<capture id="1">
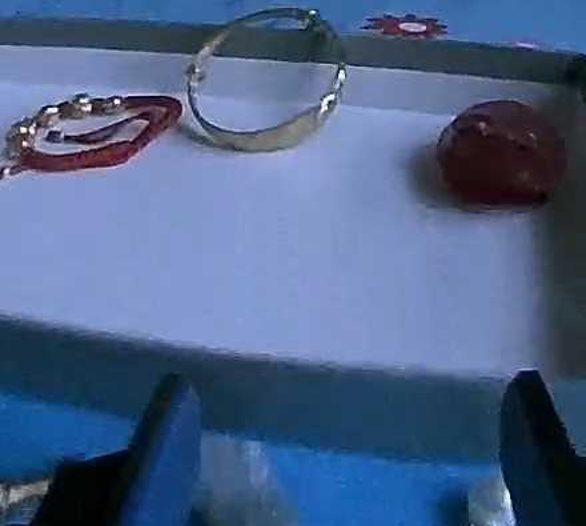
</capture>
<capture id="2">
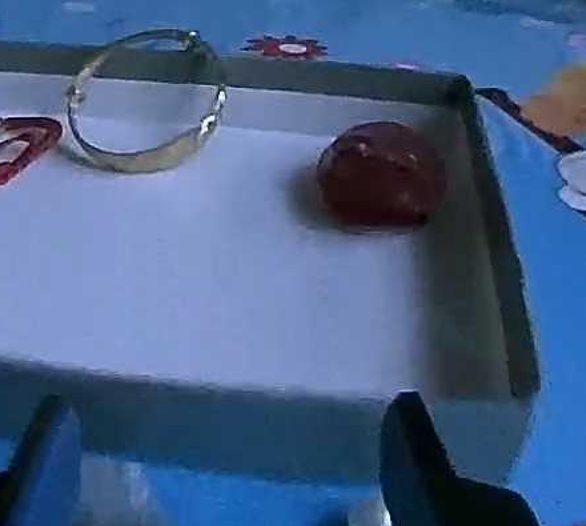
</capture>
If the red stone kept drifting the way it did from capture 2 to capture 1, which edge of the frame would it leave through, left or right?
right

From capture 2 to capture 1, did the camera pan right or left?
left

